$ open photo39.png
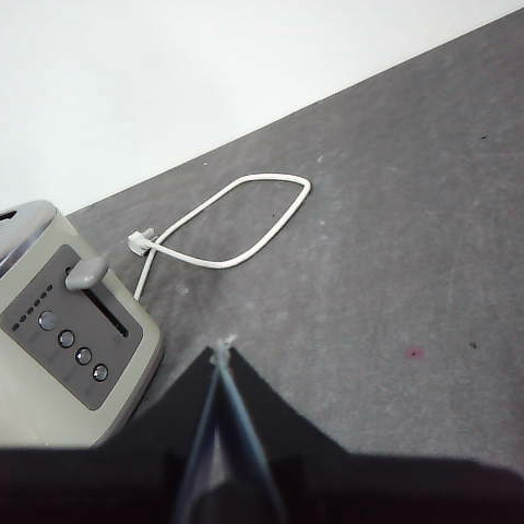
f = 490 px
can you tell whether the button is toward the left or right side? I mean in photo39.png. left
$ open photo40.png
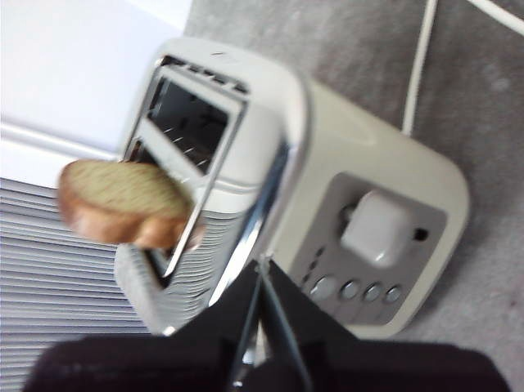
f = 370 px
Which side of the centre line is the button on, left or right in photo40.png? right
